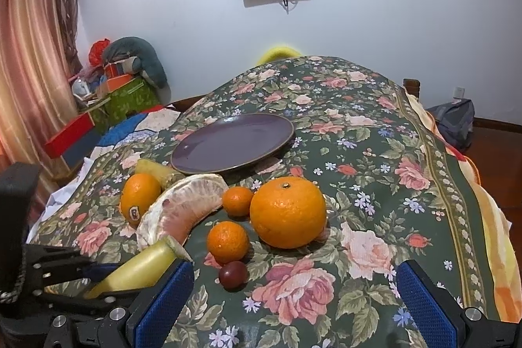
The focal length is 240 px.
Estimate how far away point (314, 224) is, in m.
0.193
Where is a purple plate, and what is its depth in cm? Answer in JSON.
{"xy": [234, 141], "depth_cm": 37.1}
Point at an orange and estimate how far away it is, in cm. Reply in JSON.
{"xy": [288, 209], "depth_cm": 18.7}
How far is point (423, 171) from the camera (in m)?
0.296
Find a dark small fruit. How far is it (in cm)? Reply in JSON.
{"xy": [232, 274], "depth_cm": 17.6}
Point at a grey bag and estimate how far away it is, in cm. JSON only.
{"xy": [454, 119], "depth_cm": 113.6}
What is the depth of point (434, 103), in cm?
142.8
